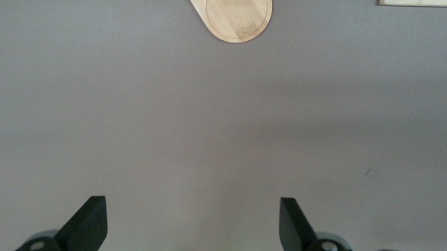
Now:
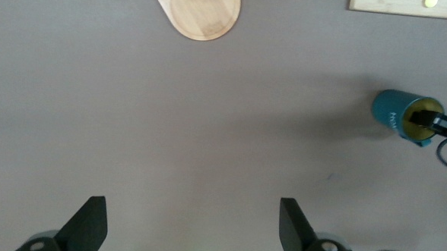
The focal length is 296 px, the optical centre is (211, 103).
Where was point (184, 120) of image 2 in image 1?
[221, 120]
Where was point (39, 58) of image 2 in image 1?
[86, 67]
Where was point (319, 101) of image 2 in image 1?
[353, 97]
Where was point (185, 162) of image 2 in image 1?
[224, 161]
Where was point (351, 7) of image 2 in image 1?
[381, 2]
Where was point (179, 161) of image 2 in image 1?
[218, 161]
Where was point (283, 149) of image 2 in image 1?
[319, 145]
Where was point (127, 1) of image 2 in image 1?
[165, 9]
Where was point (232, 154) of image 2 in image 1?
[269, 152]
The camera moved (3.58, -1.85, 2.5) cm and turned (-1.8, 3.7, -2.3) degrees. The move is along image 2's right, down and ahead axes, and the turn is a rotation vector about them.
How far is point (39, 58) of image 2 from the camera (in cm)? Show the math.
Match in image 1: (86, 67)
Lens distortion: small
Corrected for the turn = (86, 67) rotated by (1.8, -3.7, 2.3) degrees = (64, 51)
Shift in x = 64 - 39 = 25 px
Pixels from centre = 64 - 211 = -147 px
Depth = (focal length * move right - pixels from centre * move ahead) / shift = (296 * 3.58 - (-147) * 2.5) / 25 = (1059.68 - (-367.5)) / 25 = 1427.18 / 25 = 57.1 cm
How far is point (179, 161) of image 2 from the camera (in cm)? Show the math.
Match in image 1: (218, 161)
Lens distortion: small
Corrected for the turn = (218, 161) rotated by (1.8, -3.7, 2.3) degrees = (197, 151)
Shift in x = 197 - 179 = 18 px
Pixels from centre = 197 - 211 = -14 px
Depth = (focal length * move right - pixels from centre * move ahead) / shift = (296 * 3.58 - (-14) * 2.5) / 18 = (1059.68 - (-35)) / 18 = 1094.68 / 18 = 60.8 cm
